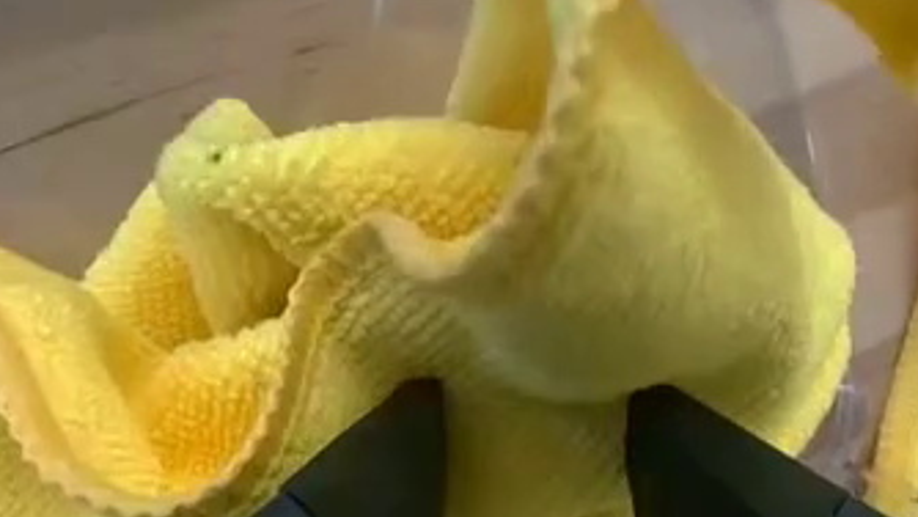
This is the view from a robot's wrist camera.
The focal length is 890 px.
### How far is it from the fingertips to the yellow towel at pixel (487, 265), in cm?
3.1cm

